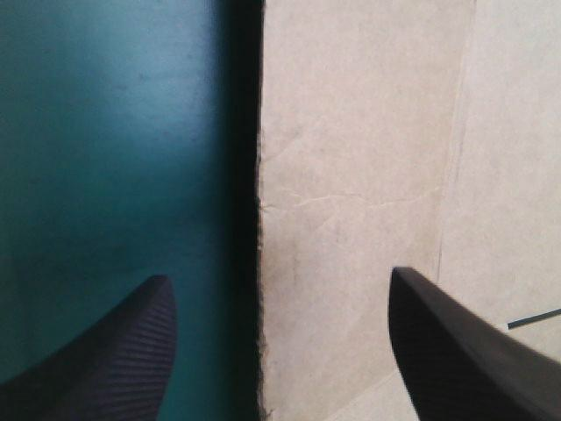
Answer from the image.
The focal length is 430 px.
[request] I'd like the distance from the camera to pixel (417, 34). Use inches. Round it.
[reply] 6 inches
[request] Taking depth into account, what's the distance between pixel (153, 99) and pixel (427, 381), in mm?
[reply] 109 millimetres
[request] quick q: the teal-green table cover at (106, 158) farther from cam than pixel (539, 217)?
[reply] no
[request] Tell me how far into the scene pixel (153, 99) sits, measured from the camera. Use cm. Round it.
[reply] 14 centimetres
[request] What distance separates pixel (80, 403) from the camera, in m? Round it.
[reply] 0.07 metres
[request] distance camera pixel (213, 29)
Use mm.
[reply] 139 millimetres
